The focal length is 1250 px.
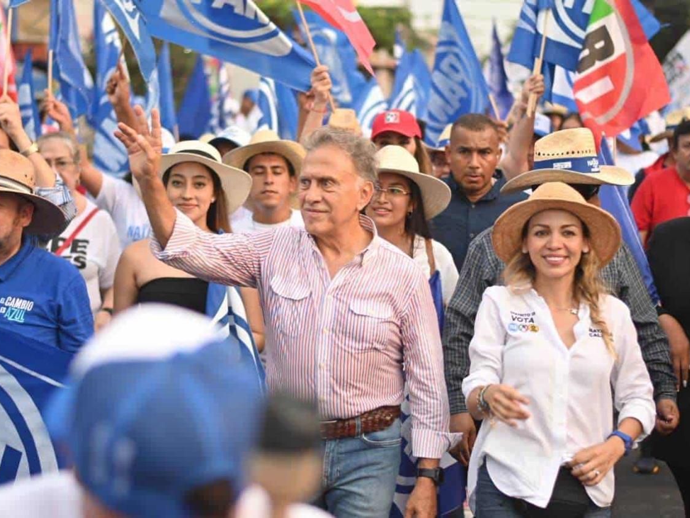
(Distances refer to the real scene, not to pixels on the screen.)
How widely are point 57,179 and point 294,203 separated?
199cm

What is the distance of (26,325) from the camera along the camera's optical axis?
4867mm

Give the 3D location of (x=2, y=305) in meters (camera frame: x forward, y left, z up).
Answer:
(4.85, 1.33, -0.18)

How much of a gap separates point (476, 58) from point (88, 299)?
272 inches

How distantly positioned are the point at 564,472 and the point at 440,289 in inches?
62.4

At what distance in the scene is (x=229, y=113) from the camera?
17.5m

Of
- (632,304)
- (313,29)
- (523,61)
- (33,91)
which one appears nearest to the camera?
(632,304)

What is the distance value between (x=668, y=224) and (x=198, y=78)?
390 inches

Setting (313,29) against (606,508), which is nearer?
(606,508)

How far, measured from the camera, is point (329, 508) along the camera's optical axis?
471 cm

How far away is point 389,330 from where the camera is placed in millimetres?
4660

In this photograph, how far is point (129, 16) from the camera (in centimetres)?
711

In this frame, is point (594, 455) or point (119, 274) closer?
point (594, 455)

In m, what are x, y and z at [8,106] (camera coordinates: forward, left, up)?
(6.56, 1.77, 0.80)

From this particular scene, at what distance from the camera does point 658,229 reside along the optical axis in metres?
5.95

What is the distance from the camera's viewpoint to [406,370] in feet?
15.7

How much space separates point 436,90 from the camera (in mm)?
11571

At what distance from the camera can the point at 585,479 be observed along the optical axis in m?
4.52

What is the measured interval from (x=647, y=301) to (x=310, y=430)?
4054 mm

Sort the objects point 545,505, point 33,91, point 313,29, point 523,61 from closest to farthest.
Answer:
1. point 545,505
2. point 523,61
3. point 33,91
4. point 313,29

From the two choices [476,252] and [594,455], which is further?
[476,252]

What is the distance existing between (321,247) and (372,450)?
795 mm

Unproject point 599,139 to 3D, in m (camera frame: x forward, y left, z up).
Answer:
(7.86, -1.60, 0.75)
